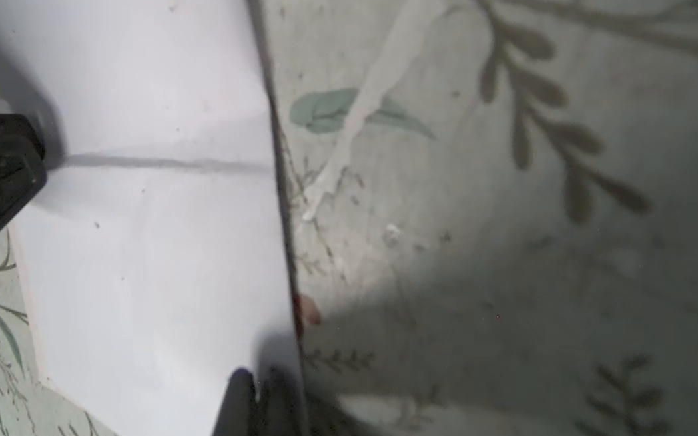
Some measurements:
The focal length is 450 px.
the spot at (312,82) depth from viewpoint (cm): 7
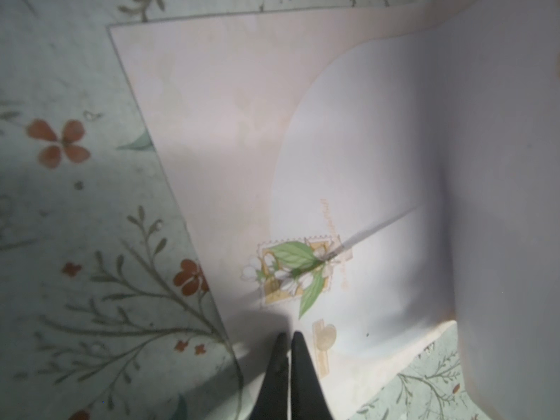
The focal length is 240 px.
the spot at (326,214) depth from viewpoint (cm): 10
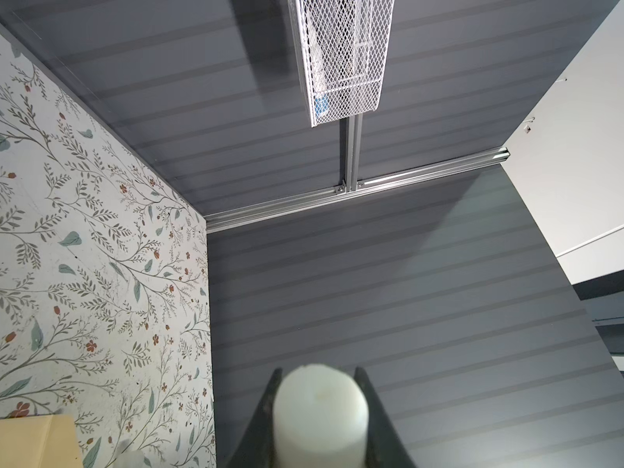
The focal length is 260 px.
the spot at (174,81) depth from viewpoint (cm): 45
